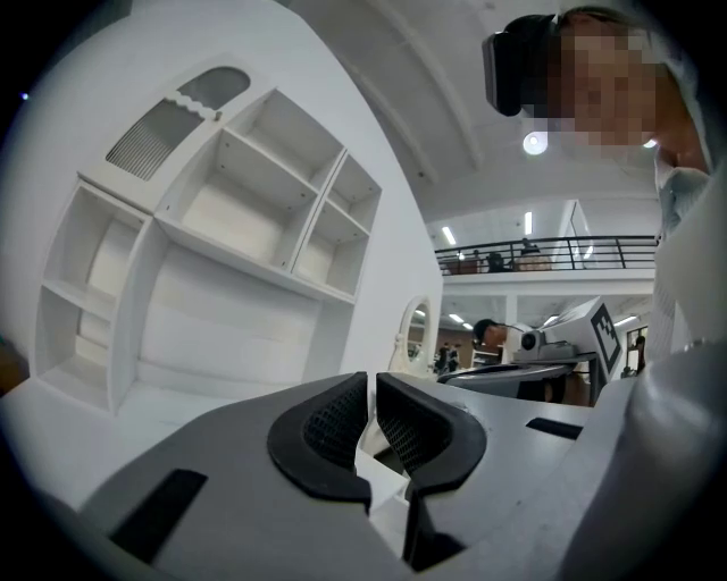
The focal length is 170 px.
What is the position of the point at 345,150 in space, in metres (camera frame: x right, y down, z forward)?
(-0.095, -0.626, 0.640)

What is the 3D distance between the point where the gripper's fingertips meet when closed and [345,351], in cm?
57.8

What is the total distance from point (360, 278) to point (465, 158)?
494.4cm

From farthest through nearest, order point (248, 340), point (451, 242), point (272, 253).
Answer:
point (451, 242), point (272, 253), point (248, 340)

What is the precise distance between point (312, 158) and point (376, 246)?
0.667m

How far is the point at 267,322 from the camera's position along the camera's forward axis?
0.648 meters

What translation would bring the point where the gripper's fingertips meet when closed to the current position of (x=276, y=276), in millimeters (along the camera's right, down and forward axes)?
(-295, -98, 399)

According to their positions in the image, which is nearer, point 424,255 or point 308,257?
point 308,257

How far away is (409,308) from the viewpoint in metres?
1.470

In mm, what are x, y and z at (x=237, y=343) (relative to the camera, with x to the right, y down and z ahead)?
(-496, 204, 555)

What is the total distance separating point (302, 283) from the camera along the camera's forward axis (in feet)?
1.701

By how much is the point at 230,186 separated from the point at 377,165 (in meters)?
1.103

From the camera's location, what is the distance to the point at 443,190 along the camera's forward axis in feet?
14.369

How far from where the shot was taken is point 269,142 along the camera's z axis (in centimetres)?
59.0

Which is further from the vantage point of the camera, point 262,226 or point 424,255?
point 424,255

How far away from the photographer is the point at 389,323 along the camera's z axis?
1270 millimetres

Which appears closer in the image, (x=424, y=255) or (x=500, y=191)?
(x=424, y=255)

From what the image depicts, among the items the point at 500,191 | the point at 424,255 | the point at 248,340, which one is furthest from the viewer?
the point at 500,191

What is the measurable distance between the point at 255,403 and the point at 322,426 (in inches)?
1.30

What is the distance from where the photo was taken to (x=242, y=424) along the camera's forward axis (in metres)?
0.048

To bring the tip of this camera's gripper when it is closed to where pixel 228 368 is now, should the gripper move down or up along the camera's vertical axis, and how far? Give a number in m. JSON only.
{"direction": "down", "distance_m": 0.244}

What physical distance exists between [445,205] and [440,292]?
3706 mm

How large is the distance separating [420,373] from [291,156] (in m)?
1.981

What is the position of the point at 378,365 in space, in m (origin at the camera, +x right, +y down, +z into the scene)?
(0.084, 0.545, 1.175)

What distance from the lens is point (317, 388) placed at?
0.272 feet

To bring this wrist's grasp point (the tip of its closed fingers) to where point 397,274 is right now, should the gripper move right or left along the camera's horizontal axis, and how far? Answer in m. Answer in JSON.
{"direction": "right", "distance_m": 0.230}

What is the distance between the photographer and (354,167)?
0.719 metres
